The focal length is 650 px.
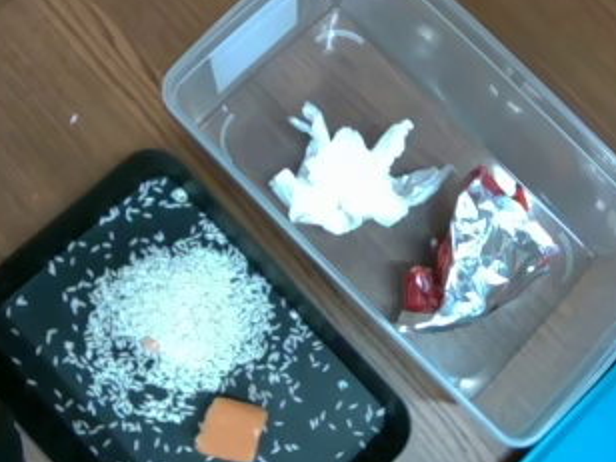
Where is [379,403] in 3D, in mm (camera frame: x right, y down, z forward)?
(51, 123, 471)

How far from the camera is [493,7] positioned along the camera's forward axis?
0.533 m

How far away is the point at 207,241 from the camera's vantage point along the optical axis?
479mm

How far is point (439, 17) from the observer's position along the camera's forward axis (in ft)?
1.429

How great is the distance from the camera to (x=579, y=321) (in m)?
0.485

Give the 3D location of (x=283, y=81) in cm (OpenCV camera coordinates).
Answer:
(-1.9, -11.8, 50.7)

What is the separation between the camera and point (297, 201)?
0.458m

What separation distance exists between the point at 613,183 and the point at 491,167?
0.287 feet

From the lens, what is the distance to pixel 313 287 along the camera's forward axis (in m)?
0.481

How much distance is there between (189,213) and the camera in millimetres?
482

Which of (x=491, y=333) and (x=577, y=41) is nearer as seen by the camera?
(x=491, y=333)

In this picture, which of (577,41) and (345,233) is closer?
(345,233)

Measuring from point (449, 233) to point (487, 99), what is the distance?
0.104 metres

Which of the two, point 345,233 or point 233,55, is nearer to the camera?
point 233,55

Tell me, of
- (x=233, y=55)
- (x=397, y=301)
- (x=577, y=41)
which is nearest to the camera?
(x=233, y=55)

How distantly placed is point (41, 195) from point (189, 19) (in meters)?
0.176

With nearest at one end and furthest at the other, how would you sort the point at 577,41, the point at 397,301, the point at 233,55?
the point at 233,55 < the point at 397,301 < the point at 577,41

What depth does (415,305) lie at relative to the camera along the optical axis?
44.7cm

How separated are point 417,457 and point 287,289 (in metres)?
0.152

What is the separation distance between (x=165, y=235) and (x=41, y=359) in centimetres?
11.9

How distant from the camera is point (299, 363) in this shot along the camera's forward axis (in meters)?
0.471

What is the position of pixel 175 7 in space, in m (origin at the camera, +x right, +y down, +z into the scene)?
(-0.105, -0.177, 0.509)

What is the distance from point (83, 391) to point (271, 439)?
0.134 m
